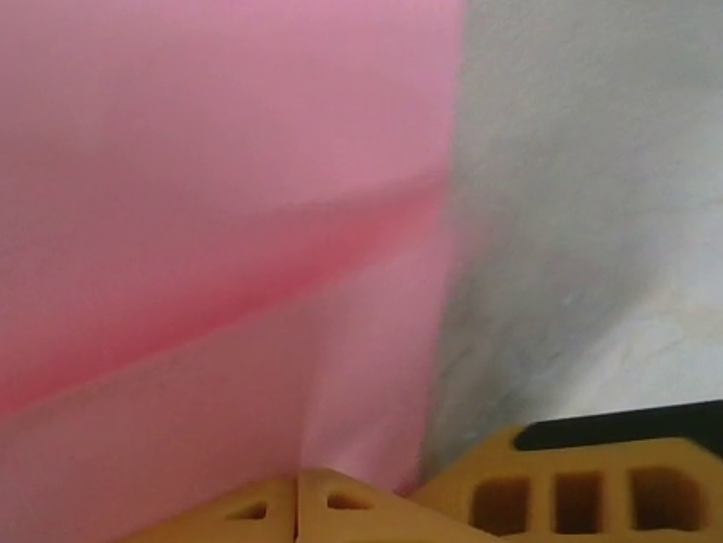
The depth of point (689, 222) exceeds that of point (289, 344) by 0.10 m.
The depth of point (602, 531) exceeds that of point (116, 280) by 0.04 m.
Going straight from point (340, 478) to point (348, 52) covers 0.05 m.
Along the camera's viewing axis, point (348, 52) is 0.08 m out.
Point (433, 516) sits 0.08 m from the camera.
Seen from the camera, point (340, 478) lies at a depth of 0.09 m.
